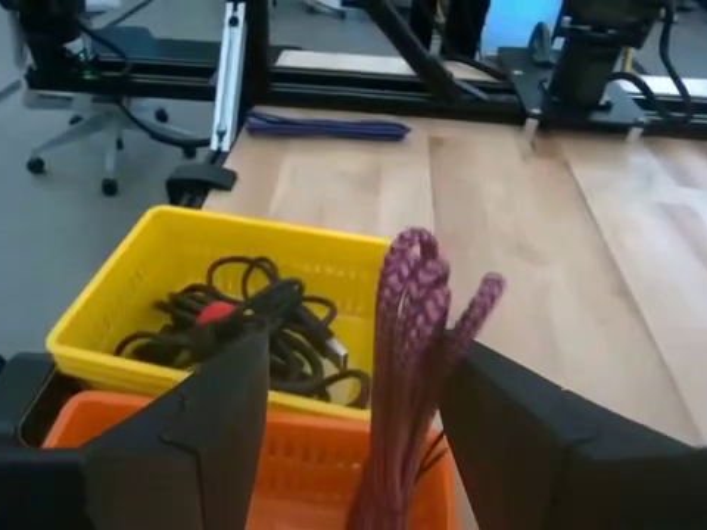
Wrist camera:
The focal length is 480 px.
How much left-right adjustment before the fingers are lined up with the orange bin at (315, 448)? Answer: 0.8cm to the left
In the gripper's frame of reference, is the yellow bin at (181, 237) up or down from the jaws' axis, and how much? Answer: 2.8cm down
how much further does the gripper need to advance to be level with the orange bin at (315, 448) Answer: approx. 6.0cm
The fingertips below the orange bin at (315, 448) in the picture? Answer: no
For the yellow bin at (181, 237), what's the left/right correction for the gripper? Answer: 8.8cm to the left
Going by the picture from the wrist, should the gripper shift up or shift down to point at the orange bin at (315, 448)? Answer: down
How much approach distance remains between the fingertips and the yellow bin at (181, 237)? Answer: approx. 18.1cm
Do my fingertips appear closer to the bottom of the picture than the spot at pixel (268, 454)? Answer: no
